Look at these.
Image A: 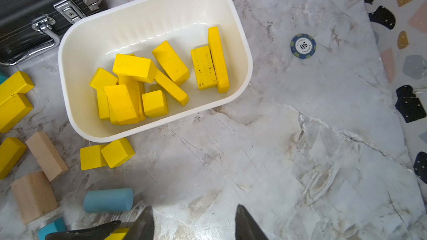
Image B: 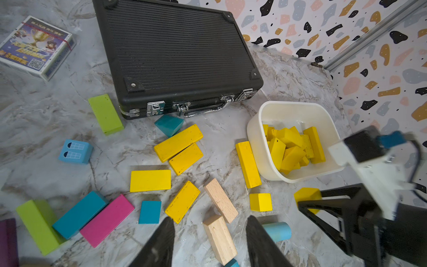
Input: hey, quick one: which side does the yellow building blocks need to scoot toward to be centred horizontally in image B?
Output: left
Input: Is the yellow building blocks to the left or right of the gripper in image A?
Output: left
